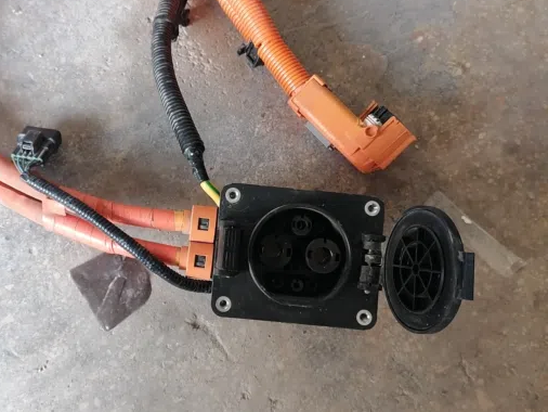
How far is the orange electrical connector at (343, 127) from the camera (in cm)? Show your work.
Edges: (303, 83), (396, 159)
Actual size ≈ 9.9 cm
Size in the image = √((396 - 303)² + (159 - 83)²) = 120 px
Focal length ≈ 720 px
Distance = focal length · actual size / size in the image = 720 · 9.9 / 120 = 59.4 cm
